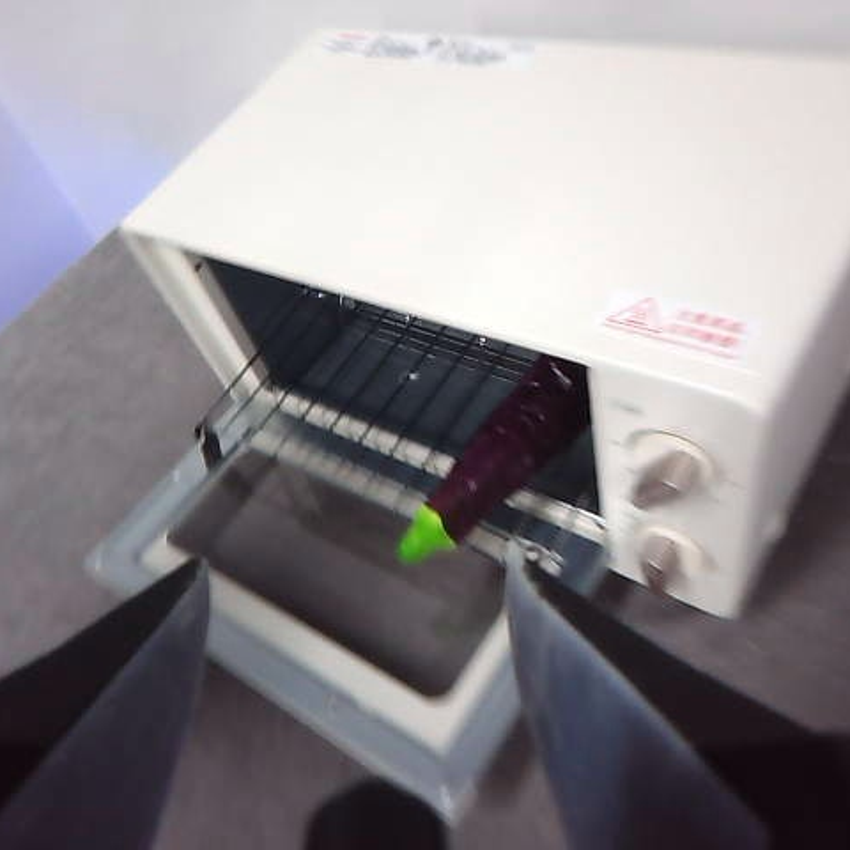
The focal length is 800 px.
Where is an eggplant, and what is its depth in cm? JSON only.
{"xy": [509, 448], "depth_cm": 40.8}
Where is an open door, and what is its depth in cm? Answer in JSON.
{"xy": [317, 611], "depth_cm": 50.4}
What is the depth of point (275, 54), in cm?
80.4
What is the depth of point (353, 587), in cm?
50.8
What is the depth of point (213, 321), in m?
0.516
